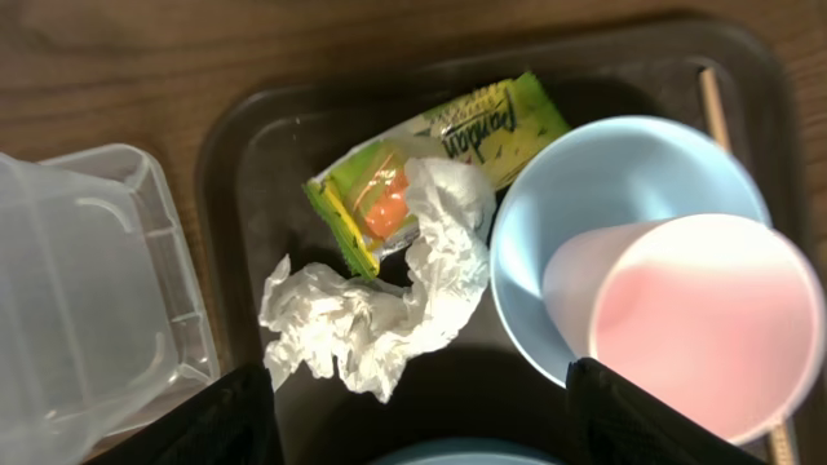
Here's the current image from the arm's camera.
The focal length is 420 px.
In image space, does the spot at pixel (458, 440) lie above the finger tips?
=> no
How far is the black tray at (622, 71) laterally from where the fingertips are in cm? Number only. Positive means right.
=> 10.8
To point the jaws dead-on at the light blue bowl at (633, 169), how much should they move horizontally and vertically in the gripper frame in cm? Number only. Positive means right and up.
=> (10.4, 1.2)
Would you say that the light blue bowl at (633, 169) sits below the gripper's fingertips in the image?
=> no
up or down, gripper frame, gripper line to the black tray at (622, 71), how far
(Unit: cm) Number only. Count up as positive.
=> 5.2
